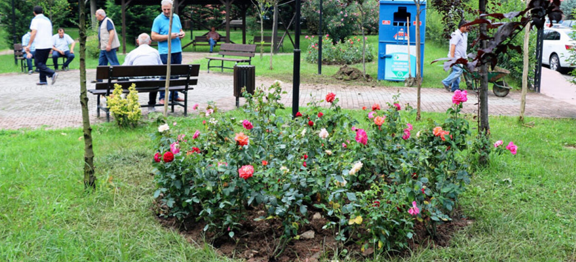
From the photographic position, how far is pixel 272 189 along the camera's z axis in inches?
147

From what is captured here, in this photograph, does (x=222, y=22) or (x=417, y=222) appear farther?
(x=222, y=22)

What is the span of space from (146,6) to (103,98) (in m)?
20.3

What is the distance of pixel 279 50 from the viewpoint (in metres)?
25.4

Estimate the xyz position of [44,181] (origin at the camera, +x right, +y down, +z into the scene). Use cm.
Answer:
(-211, 44, 473)

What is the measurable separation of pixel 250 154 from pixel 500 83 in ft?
31.2

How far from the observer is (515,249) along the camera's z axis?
11.8 ft

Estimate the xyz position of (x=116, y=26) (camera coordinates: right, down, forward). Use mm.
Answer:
(-9697, -5884, 30883)

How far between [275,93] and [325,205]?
132cm

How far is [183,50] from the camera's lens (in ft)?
88.7

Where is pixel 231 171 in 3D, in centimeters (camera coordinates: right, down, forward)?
(-39, 27, 373)

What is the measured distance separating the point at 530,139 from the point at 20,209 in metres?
5.86

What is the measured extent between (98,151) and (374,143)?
3.20 meters

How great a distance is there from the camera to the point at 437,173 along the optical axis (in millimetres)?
3793

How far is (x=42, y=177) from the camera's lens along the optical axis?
488 centimetres

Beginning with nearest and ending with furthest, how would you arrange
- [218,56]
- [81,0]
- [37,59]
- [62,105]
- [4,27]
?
[81,0] < [62,105] < [37,59] < [218,56] < [4,27]

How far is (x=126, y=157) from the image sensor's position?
5696 millimetres

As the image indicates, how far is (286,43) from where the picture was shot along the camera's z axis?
96.9 ft

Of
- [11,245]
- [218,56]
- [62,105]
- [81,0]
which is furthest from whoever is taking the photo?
[218,56]

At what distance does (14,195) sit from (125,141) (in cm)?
221

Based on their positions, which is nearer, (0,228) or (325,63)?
(0,228)

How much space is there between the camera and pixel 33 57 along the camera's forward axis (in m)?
15.4

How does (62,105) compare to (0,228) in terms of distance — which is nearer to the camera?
(0,228)
